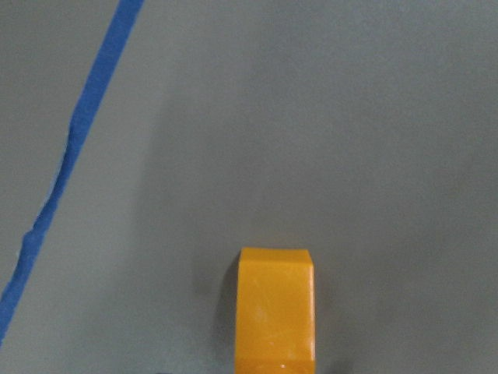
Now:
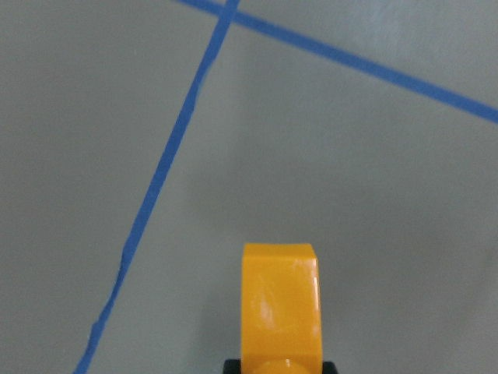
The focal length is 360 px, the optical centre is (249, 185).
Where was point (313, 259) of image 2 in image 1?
moved
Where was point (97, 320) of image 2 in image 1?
[33, 231]
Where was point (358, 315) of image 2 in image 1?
[446, 243]
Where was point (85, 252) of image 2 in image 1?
[8, 122]
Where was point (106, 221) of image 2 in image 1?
[42, 71]
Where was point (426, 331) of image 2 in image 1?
out of view
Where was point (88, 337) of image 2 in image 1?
[19, 256]
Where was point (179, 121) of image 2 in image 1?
out of view
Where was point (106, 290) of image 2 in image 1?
[46, 185]
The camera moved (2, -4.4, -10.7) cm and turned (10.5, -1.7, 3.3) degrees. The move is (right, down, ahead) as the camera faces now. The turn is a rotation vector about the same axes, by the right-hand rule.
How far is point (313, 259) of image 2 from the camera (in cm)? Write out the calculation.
In image 1: it moved, so can't triangulate
Depth ≈ 15.4 cm
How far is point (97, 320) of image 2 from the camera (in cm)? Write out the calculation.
In image 1: (33, 231)
Lens distortion: small
With the camera's turn undone = (33, 231) rotated by (-10.5, 1.7, -3.3) degrees = (43, 312)
Disparity in x = 43 - 97 = -54 px
Pixels from centre = 43 - 249 = -206 px
Depth = (focal length · move right - pixels from centre · move ahead) / disparity = (360 · 2 - (-206) · (-10.7)) / (-54) = (720 - 2204.2) / (-54) = -1484.2 / (-54) = 27.5 cm
